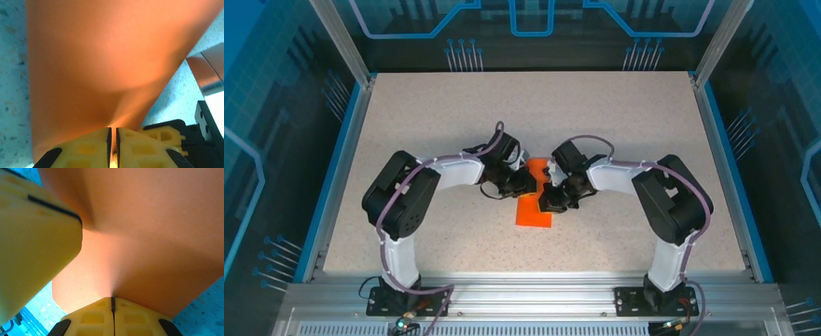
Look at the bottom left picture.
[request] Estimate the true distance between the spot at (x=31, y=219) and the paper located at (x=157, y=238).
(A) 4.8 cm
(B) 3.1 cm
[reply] A
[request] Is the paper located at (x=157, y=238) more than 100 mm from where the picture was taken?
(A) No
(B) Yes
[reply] A
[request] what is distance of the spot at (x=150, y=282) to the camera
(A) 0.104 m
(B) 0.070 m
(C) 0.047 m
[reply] B
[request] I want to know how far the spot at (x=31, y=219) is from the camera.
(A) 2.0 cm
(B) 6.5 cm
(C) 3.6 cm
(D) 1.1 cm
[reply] C
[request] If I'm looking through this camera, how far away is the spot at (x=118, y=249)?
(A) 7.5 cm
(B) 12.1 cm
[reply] A
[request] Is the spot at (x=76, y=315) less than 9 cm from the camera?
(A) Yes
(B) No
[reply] A
